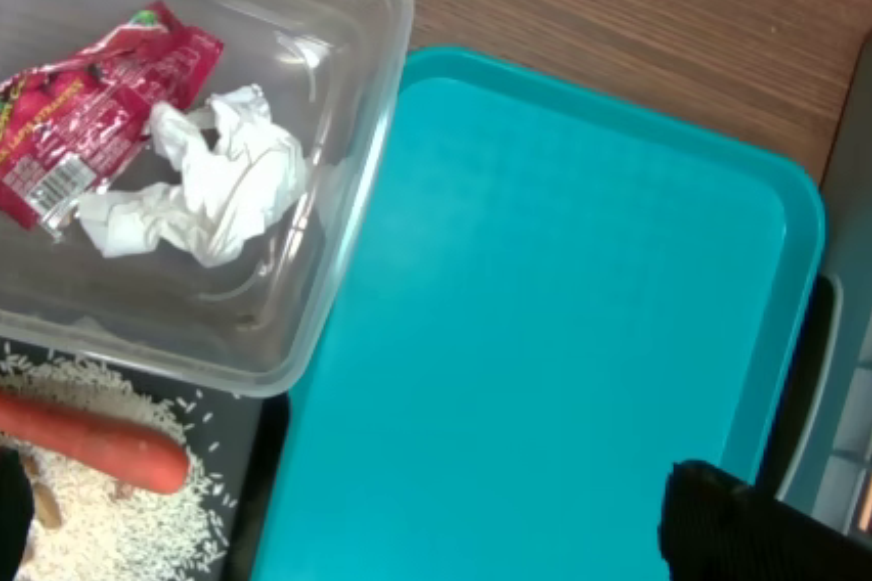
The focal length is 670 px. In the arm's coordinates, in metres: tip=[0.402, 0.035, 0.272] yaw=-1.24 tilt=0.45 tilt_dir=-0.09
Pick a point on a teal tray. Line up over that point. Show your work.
Teal tray: at (553, 356)
Going straight down, the gripper lands at: (249, 284)
Error right in the image ≈ 0.182 m
Error up in the image ≈ -0.046 m
Image right, in the arm's axes = (cos(yaw), sin(yaw)) = (cos(-1.24), sin(-1.24)) = (0.325, -0.946)
Image up, in the arm's axes = (-sin(yaw), cos(yaw)) = (0.946, 0.325)
Move = error right × image right + error up × image up = 0.182 × (0.325, -0.946) + (-0.046) × (0.946, 0.325) = (0.016, -0.187) m
Goal = tip + move = (0.402, 0.035) + (0.016, -0.187) = (0.418, -0.152) m
Distance to move = √(0.016² + (-0.187)²) = 0.188 m
Lined up to begin with (within 0.02 m)? 0.188 ≥ 0.02, so no
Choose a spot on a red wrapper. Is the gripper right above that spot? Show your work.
Red wrapper: at (48, 138)
Going straight down, the gripper lands at: (249, 284)
Error right in the image ≈ -0.098 m
Error up in the image ≈ 0.075 m
Image right, in the arm's axes = (cos(yaw), sin(yaw)) = (cos(-1.24), sin(-1.24)) = (0.325, -0.946)
Image up, in the arm's axes = (-sin(yaw), cos(yaw)) = (0.946, 0.325)
Move = error right × image right + error up × image up = -0.098 × (0.325, -0.946) + 0.075 × (0.946, 0.325) = (0.039, 0.117) m
Goal = tip + move = (0.402, 0.035) + (0.039, 0.117) = (0.441, 0.152) m
Distance to move = √(0.039² + 0.117²) = 0.123 m
Lined up (within 0.02 m)? 0.123 ≥ 0.02, so no
